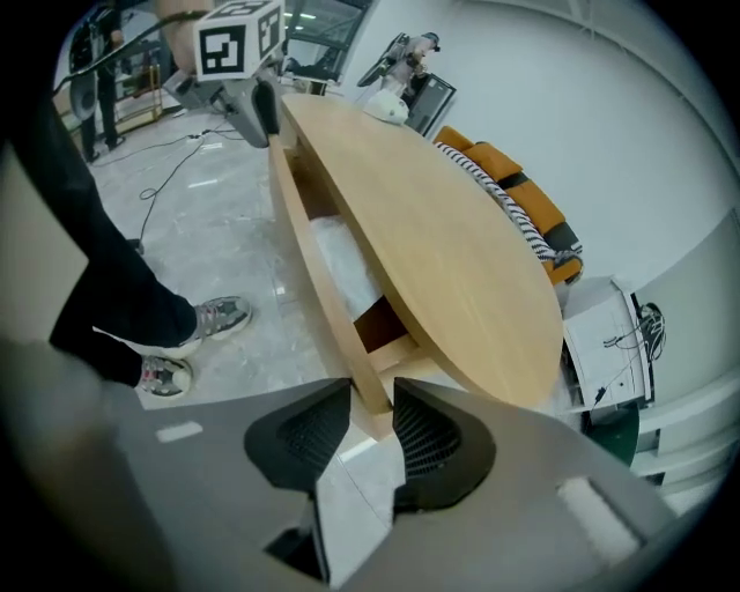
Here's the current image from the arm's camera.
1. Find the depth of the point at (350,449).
Approximately 36.9 centimetres.
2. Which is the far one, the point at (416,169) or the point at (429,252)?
The point at (416,169) is deeper.
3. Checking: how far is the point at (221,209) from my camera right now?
Somewhere near 54.7 centimetres.
